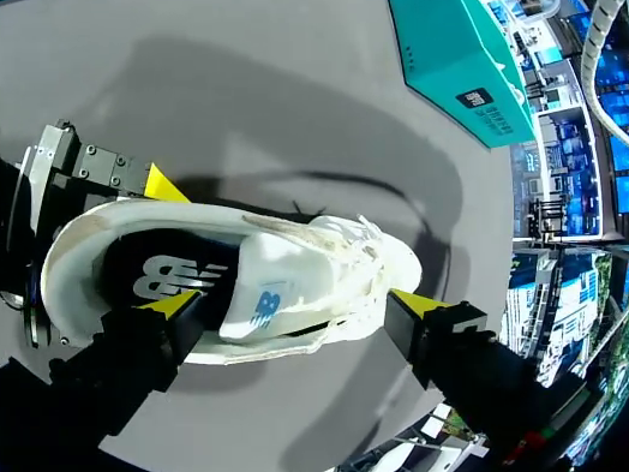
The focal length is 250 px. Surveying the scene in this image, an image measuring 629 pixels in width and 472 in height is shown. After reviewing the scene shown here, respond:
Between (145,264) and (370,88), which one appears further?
(370,88)

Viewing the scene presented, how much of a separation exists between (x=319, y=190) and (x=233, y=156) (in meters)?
0.087

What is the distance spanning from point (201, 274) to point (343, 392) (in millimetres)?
236

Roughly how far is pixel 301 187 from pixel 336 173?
0.141ft

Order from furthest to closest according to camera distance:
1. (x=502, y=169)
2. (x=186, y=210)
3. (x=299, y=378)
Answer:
1. (x=502, y=169)
2. (x=299, y=378)
3. (x=186, y=210)

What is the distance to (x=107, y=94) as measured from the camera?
12.8cm

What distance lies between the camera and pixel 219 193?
0.618ft

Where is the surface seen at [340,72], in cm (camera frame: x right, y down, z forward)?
(3.3, -18.4, 24.6)

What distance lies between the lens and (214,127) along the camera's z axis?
0.181 m

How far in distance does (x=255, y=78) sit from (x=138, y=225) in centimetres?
17.7

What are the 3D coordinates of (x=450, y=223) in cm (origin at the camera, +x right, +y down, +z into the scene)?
(22.3, -1.4, 37.5)

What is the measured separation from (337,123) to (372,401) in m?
0.366

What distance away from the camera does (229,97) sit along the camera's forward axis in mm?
185

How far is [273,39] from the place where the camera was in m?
0.200

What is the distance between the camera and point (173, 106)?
16.1 centimetres

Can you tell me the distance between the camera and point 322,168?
23.8 cm

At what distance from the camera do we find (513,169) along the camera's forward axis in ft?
2.153

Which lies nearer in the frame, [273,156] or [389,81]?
[273,156]

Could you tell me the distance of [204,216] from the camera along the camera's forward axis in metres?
0.104

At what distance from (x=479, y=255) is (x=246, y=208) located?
0.483 meters

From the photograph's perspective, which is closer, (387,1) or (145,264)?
(145,264)

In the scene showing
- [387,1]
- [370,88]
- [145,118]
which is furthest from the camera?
[387,1]

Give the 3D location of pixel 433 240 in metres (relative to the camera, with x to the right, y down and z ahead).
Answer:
(0.176, 0.011, 0.347)
